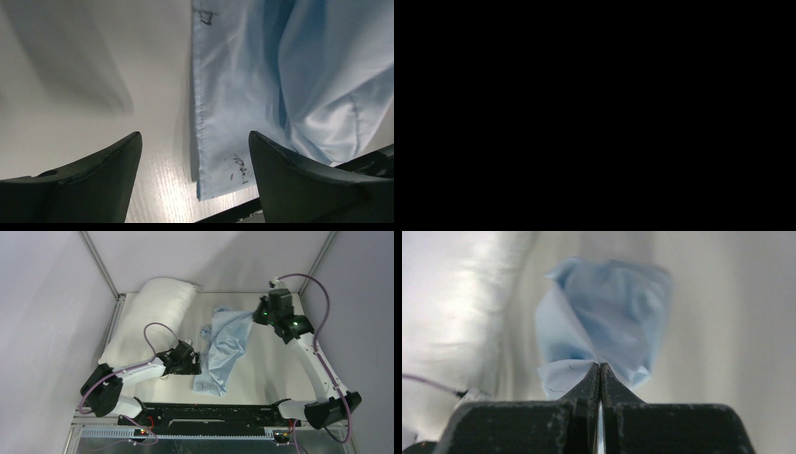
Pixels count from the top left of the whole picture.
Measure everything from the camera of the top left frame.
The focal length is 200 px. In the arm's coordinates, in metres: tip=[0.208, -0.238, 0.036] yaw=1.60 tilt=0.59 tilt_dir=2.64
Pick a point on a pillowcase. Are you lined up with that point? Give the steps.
Pillowcase: at (241, 93)
Where the gripper would land: (184, 120)
Error right in the picture ≈ 0.053 m
Error up in the picture ≈ 0.020 m
Picture right, in the arm's axes = (cos(yaw), sin(yaw)) = (cos(1.60), sin(1.60)) = (-0.029, 1.000)
Picture up, in the arm's axes = (-sin(yaw), cos(yaw)) = (-1.000, -0.029)
Move = error right × picture right + error up × picture up = 0.053 × (-0.029, 1.000) + 0.020 × (-1.000, -0.029) = (-0.022, 0.052) m
Goal = tip + move = (0.208, -0.238) + (-0.022, 0.052) = (0.186, -0.186) m
Distance to move = √((-0.022)² + 0.052²) = 0.056 m
Lined up (within 0.02 m)? 0.056 ≥ 0.02, so no
